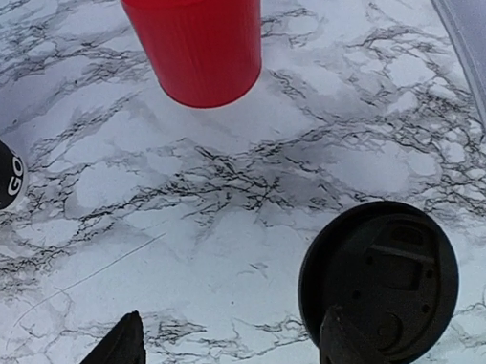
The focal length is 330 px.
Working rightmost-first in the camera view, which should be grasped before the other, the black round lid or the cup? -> The black round lid.
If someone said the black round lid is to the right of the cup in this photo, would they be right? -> Yes.
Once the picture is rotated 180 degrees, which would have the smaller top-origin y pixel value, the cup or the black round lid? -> The black round lid.
